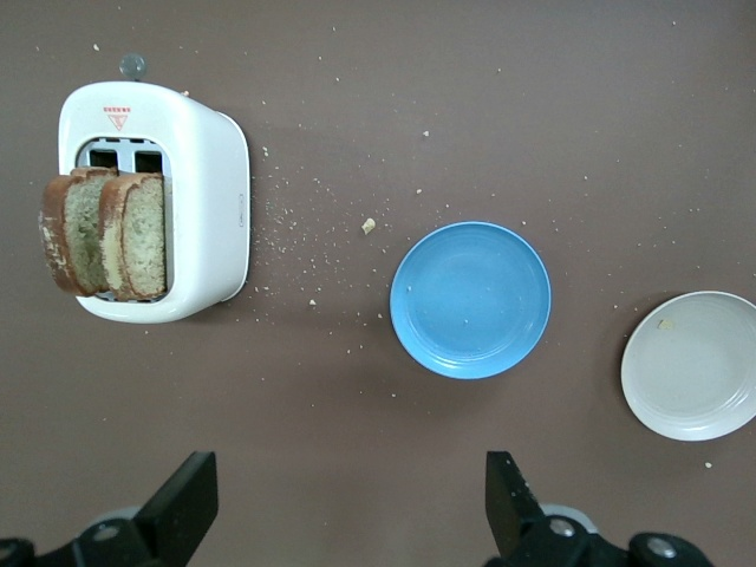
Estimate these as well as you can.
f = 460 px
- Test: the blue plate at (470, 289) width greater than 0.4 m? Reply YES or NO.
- NO
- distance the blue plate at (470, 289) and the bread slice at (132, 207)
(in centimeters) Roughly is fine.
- approx. 38 cm
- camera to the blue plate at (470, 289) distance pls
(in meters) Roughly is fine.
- approx. 0.58 m
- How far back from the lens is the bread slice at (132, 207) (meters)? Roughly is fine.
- approx. 0.37 m
